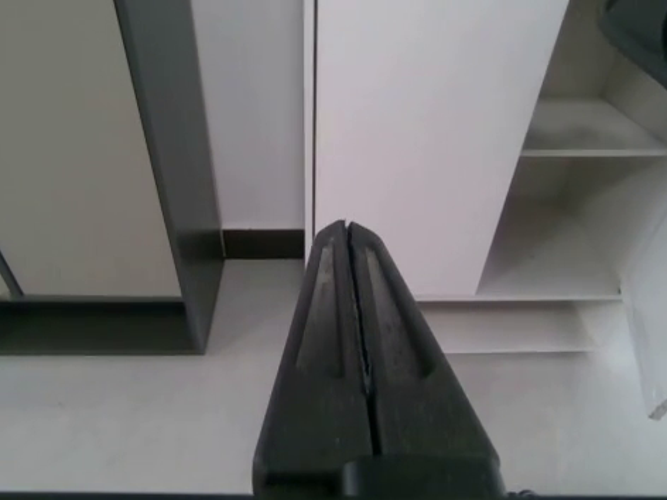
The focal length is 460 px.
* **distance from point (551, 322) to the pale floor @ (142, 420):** 29 inches
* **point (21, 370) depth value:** 30 inches
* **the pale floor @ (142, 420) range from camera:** 28 inches
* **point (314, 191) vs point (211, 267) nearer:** Point (314, 191)
